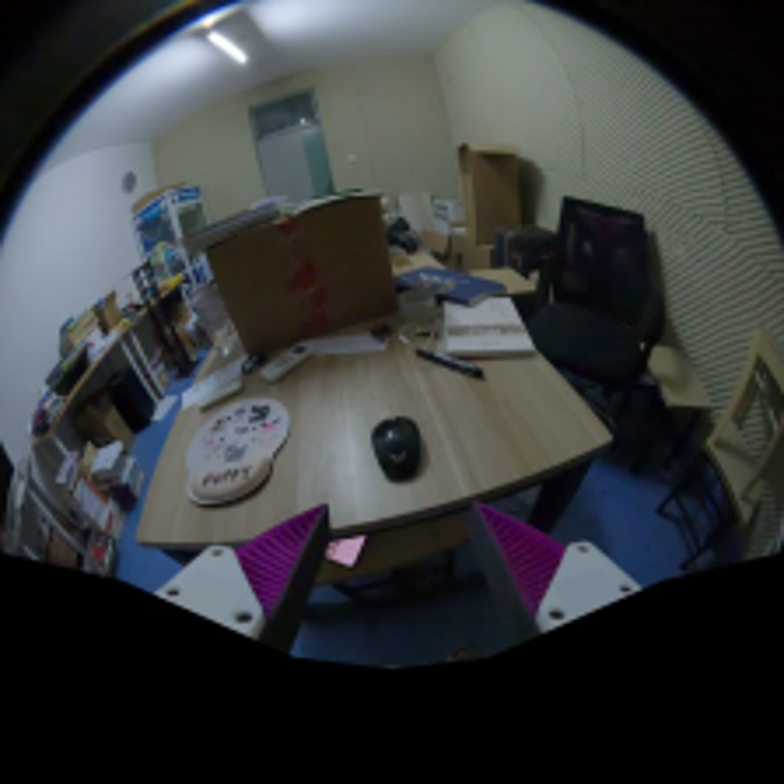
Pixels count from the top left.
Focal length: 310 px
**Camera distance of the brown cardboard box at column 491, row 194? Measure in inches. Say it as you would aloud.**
Seventy-one inches

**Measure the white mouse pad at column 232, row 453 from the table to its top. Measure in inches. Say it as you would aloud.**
One inch

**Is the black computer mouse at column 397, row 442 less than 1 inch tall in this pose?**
No

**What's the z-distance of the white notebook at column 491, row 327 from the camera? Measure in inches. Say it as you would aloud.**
Twenty-four inches

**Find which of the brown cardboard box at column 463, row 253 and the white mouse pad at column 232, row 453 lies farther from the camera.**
The brown cardboard box

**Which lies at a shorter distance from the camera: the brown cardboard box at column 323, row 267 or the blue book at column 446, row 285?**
The brown cardboard box

